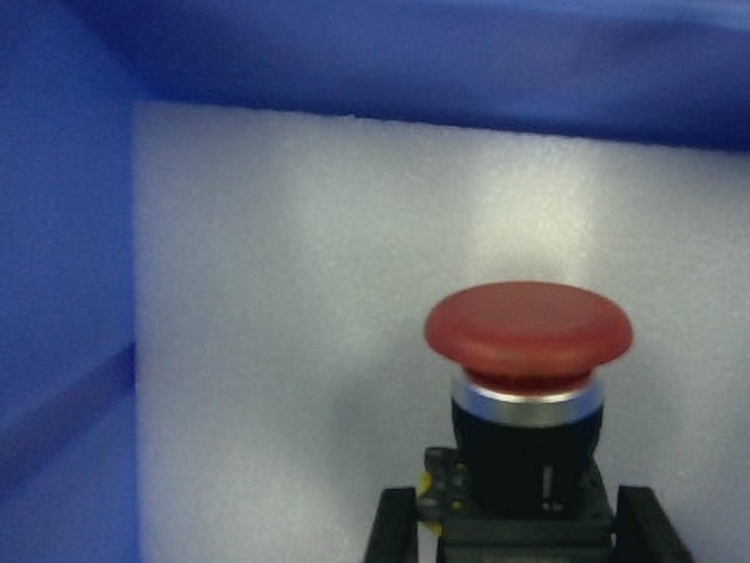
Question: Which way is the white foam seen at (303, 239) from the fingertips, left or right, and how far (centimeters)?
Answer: left 4.6 cm

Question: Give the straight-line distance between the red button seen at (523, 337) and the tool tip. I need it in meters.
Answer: 0.059 m

